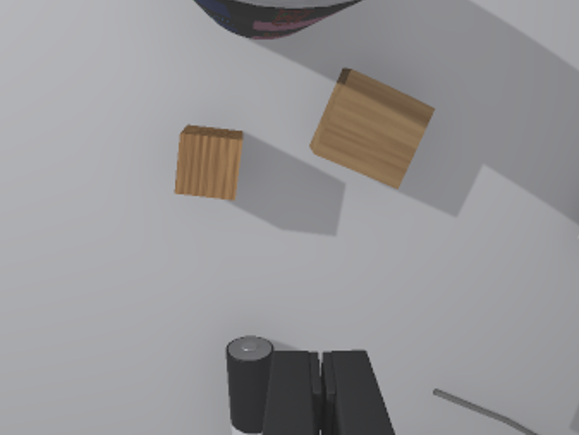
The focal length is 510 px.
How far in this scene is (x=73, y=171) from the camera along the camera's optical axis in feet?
0.64

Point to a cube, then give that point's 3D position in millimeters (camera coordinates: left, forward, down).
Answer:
(208, 162), at (28, 177, -19)

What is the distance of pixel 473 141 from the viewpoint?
0.20 m

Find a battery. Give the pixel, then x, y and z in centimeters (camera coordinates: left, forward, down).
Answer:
(248, 391), at (1.8, 21.0, 7.5)

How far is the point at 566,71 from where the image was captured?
19.7 centimetres

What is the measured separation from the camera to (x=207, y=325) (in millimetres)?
222

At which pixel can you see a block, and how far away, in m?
(370, 128), 0.183 m

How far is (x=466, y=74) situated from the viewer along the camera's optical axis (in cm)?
19.6

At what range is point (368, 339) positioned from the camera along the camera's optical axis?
0.23 m

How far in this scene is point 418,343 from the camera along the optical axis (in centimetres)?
23.3

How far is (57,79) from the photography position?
184 mm
